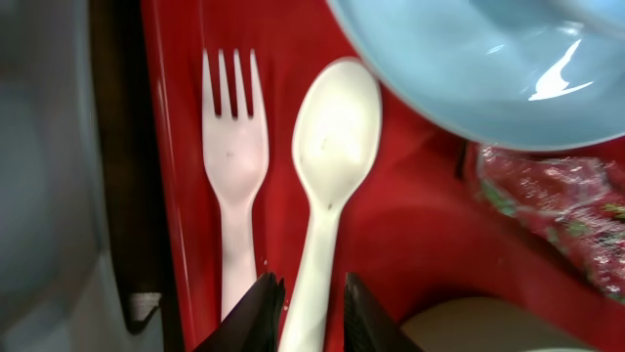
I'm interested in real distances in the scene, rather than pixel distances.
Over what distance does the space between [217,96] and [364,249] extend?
0.303ft

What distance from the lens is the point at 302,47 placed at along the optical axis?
0.393 feet

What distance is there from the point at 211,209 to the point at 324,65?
0.074m

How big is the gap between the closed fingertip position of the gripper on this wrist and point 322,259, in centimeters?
4.4

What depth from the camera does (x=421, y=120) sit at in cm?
13.2

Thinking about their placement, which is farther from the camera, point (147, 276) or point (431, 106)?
point (147, 276)

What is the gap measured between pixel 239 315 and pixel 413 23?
11.1cm

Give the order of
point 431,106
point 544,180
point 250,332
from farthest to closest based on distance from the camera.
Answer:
point 544,180
point 431,106
point 250,332

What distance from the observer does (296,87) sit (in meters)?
0.124

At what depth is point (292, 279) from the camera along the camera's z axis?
0.148 metres

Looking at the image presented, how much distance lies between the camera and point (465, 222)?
14.7 cm

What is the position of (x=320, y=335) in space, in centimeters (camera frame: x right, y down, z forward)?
(0.4, 7.6, 15.1)

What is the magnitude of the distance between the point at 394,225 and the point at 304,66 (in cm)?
8.0

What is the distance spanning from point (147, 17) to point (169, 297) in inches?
4.57

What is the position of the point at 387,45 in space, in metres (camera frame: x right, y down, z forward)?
(0.027, -0.047, 0.114)

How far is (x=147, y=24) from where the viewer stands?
10.3 cm

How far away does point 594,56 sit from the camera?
12.2cm

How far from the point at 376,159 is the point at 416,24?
0.053m

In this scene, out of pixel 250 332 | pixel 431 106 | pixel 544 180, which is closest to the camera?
pixel 250 332

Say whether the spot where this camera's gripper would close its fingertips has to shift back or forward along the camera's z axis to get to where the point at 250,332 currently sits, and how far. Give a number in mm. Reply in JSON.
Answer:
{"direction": "back", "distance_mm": 34}

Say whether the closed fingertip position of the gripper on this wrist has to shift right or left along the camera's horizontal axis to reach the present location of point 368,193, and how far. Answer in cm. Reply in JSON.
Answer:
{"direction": "right", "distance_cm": 2.6}

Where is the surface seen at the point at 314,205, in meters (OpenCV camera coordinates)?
(0.001, 0.012, 0.131)

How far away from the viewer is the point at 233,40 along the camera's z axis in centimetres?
11.7

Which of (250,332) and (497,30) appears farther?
(497,30)

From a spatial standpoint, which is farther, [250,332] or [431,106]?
[431,106]

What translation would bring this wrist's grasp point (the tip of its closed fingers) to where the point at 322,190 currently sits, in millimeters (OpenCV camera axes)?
(5, -28, 33)

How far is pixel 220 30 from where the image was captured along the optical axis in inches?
4.55
